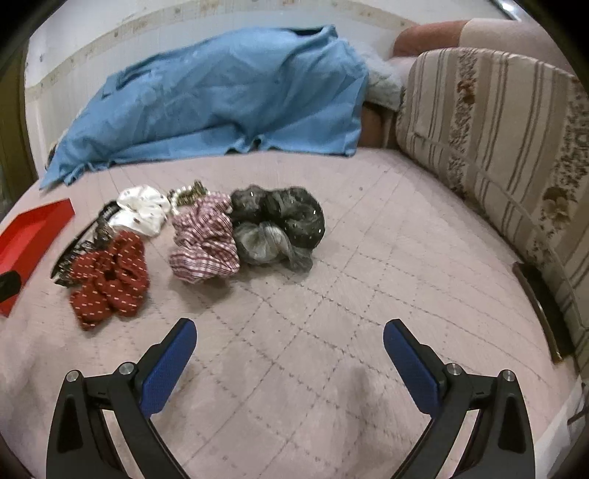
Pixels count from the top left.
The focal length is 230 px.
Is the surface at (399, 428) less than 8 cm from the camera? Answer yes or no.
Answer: No
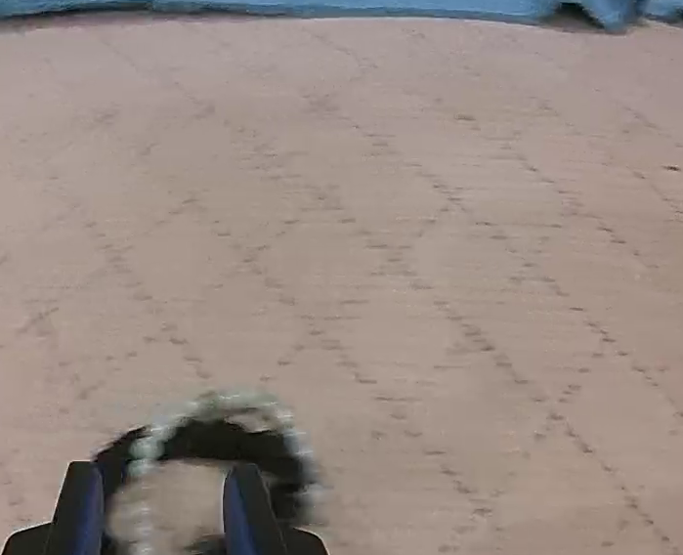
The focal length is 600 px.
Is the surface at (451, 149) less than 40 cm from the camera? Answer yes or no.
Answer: Yes
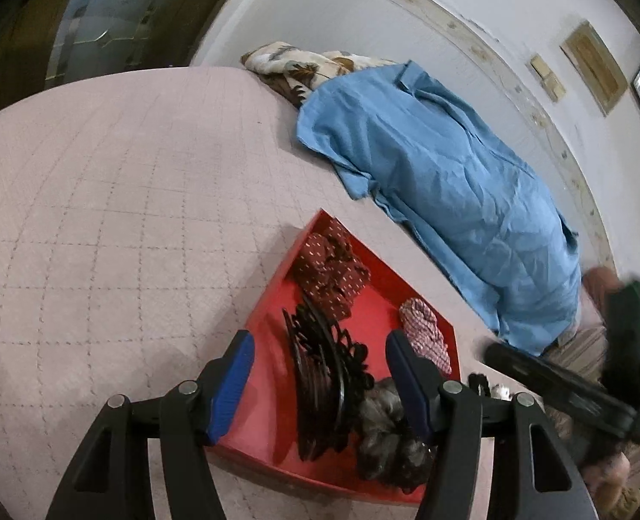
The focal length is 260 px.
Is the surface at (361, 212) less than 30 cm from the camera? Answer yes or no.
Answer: No
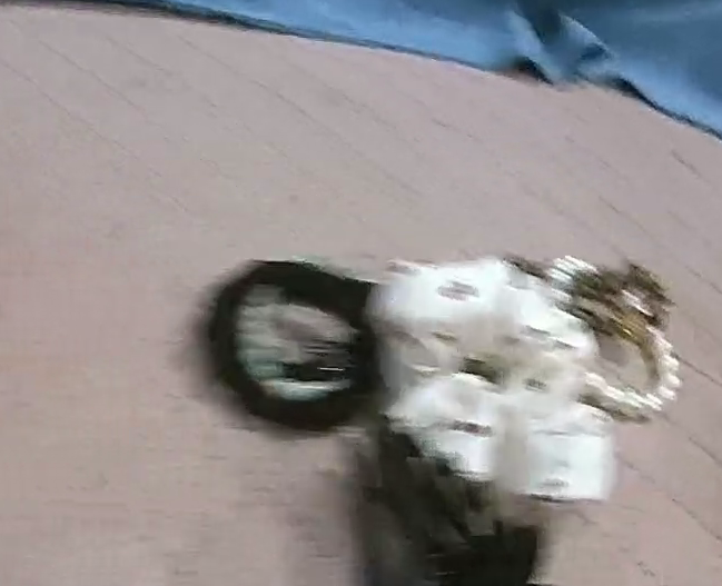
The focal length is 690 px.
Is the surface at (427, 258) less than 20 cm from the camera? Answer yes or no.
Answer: No
